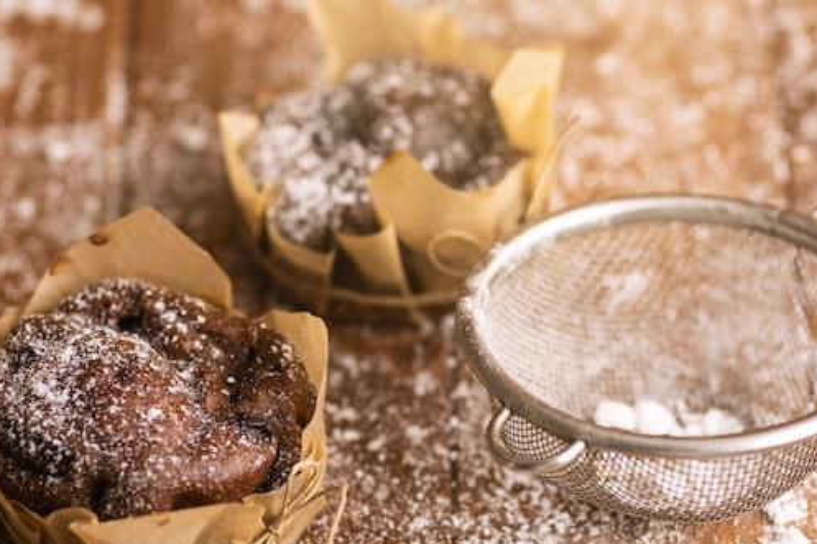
Question: Say the depth of the powdered sugar pile seen at (664,419).
Answer: 0.405 m

Question: The powdered sugar pile seen at (664,419): how long?
Answer: 0.032 m

Question: closest to cam between the chocolate muffin seen at (140,405) and the mesh screen?
Answer: the chocolate muffin

